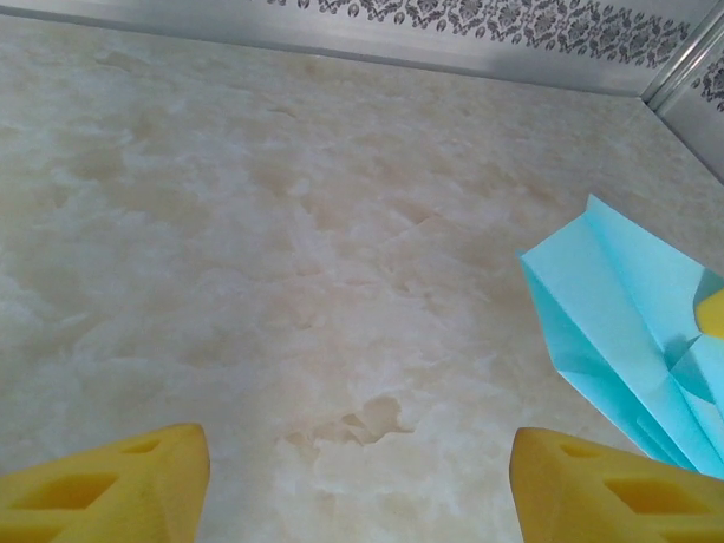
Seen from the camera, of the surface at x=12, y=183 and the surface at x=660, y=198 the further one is the surface at x=660, y=198.
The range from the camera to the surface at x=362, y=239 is 0.379 metres.
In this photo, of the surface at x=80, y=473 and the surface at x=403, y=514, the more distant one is the surface at x=403, y=514.
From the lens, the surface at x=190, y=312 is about 0.296 metres away.
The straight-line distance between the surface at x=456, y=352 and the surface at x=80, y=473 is 0.290 metres.
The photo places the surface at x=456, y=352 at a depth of 0.337 metres.
